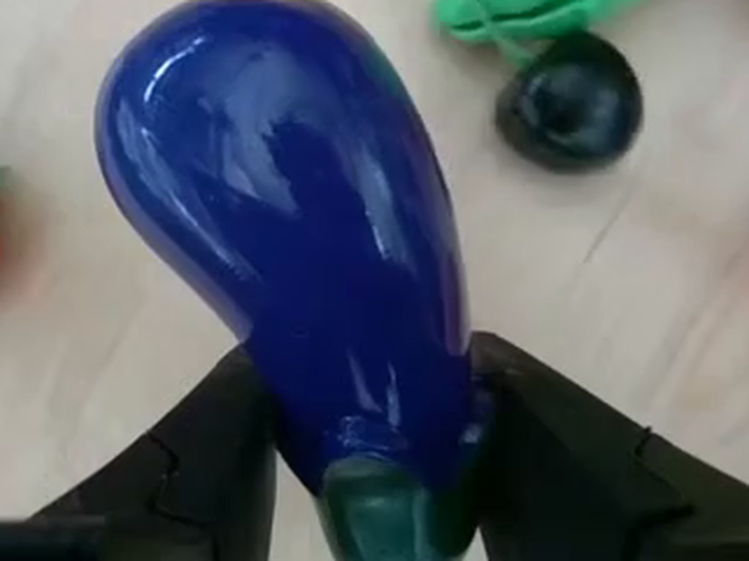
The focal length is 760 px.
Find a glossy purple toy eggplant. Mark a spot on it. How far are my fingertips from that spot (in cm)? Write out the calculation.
Where the fingertips would meet: pixel (349, 375), depth ≈ 11.0 cm
Glossy purple toy eggplant: pixel (264, 150), depth ≈ 7.8 cm
Forward = object depth − fingertip depth = 7.8 − 11.0 = -3.2 cm
Right of the fingertips ≈ -1.2 cm
Down from the fingertips ≈ -2.9 cm
Total distance = √(forward² + right² + down²) = √((-3.2)² + (-1.2)² + (-2.9)²) = 4.5 cm
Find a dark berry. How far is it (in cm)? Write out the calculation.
Location: (568, 110)
Edge pixels: (528, 156), (625, 59)
Span in pixels = √((625 − 528)² + (156 − 59)²) = 137 px
Actual span ≈ 2.3 cm
Distance = focal length × actual span / span in pixels = 760 × 2.3 / 137 = 12.8 cm
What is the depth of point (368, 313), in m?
0.079
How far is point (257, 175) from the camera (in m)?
0.078
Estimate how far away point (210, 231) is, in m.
0.080
